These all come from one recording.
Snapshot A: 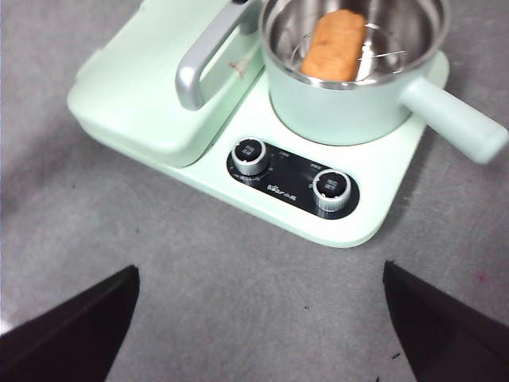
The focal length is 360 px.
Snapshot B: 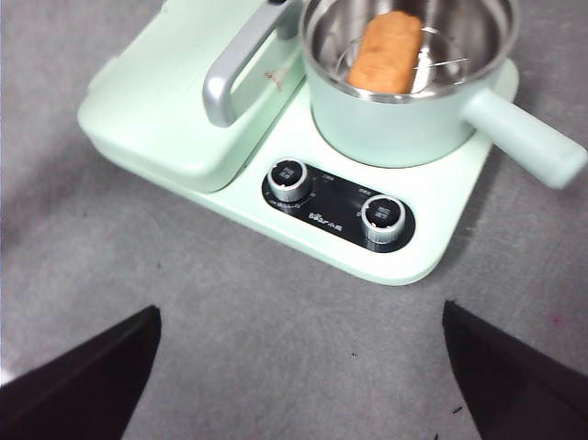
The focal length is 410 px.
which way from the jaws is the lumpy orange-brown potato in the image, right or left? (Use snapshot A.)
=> right
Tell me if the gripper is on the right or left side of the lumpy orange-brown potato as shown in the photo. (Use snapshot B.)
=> left
